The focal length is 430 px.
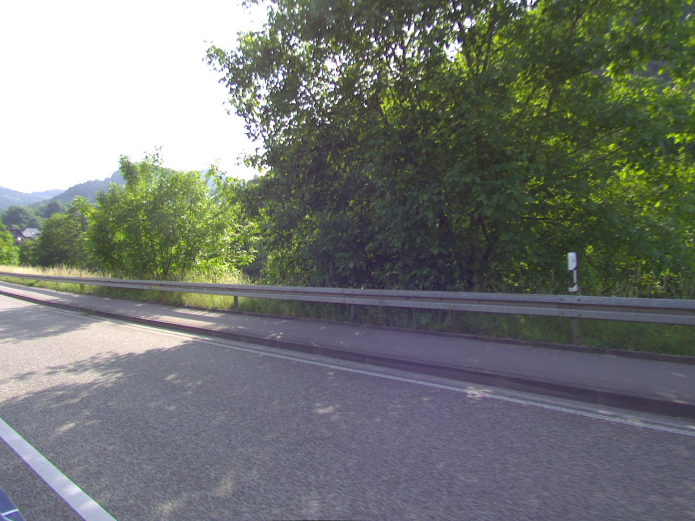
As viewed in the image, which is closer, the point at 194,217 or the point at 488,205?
the point at 488,205

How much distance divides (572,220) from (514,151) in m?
2.29

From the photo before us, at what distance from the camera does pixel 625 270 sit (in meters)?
8.58

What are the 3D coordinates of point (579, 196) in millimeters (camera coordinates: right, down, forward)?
(4154, -1125, 8080)

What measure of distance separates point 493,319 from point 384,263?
3413 mm

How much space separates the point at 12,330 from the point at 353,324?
27.5 feet

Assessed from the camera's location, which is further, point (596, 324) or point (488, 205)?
point (488, 205)

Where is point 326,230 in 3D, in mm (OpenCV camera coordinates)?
(-481, -653, 9709)

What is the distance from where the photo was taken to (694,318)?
557 centimetres

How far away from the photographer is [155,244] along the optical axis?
19.2m

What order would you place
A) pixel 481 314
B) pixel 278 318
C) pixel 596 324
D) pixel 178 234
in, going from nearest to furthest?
1. pixel 596 324
2. pixel 481 314
3. pixel 278 318
4. pixel 178 234

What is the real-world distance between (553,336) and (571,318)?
0.49 meters

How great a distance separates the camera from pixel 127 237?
61.1 ft

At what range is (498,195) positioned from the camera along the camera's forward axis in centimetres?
791

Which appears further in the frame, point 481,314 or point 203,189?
point 203,189

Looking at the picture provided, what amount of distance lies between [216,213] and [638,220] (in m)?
15.0

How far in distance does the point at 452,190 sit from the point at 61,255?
8399cm

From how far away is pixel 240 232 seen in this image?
57.8ft

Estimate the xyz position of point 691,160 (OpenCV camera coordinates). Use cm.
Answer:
(610, -174, 815)

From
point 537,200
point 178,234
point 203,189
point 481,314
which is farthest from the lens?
point 203,189

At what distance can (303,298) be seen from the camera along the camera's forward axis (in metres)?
9.56

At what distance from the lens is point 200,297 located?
12641mm

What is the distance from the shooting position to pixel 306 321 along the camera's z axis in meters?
9.42
